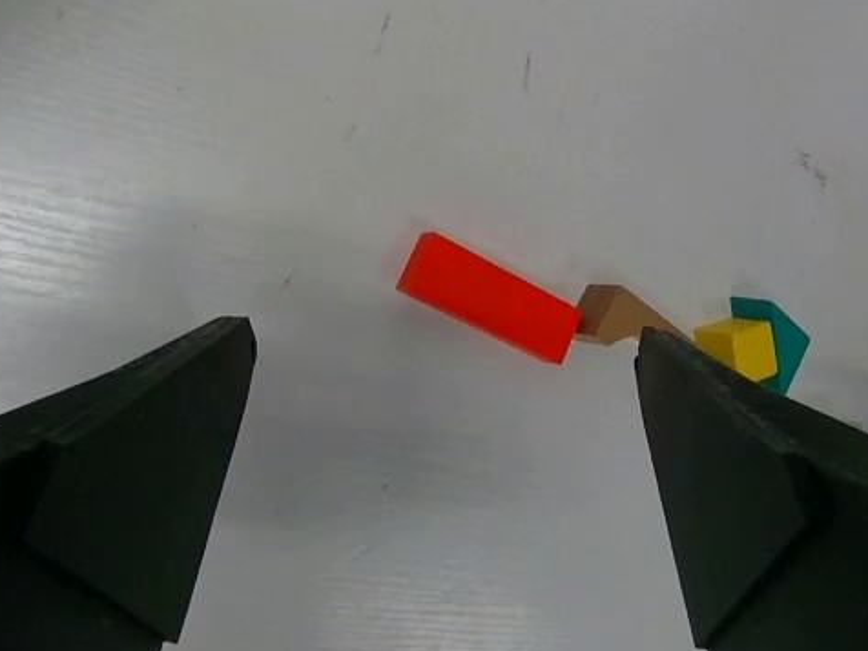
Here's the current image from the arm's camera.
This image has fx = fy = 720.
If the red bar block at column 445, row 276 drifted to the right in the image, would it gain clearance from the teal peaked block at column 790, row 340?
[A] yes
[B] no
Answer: B
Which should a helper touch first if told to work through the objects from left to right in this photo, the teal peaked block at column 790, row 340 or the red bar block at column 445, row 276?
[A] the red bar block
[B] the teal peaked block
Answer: A
